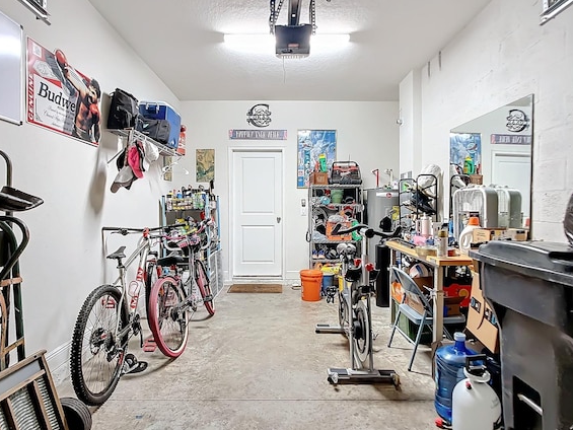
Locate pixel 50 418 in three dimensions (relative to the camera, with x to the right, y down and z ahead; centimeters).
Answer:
(-107, 92, 147)

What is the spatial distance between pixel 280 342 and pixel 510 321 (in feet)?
6.40

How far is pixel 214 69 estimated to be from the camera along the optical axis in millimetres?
3865

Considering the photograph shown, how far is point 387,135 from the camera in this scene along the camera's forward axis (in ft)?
16.9

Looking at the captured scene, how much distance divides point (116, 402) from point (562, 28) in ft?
11.7

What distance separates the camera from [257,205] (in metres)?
5.27

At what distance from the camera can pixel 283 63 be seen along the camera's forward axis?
3723 millimetres

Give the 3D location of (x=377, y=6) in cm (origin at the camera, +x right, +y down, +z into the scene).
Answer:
(74, -169, 263)

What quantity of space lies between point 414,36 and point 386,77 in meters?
1.03

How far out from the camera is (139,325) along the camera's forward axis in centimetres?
247

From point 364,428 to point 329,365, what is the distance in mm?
711

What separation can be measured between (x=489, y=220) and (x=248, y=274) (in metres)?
3.60

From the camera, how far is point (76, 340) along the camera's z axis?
184 centimetres

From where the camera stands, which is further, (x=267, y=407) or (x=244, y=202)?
(x=244, y=202)

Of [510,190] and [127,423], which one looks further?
[510,190]

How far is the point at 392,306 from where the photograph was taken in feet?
10.8

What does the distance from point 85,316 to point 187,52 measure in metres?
2.79

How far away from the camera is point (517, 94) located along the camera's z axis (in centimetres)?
242

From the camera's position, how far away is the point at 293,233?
521 centimetres

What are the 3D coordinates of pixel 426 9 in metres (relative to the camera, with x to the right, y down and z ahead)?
(1.16, -1.71, 2.71)

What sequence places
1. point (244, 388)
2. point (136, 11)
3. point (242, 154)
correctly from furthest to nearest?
point (242, 154)
point (136, 11)
point (244, 388)

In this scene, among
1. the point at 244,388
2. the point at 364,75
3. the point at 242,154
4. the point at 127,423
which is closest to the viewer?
the point at 127,423

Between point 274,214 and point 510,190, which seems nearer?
point 510,190
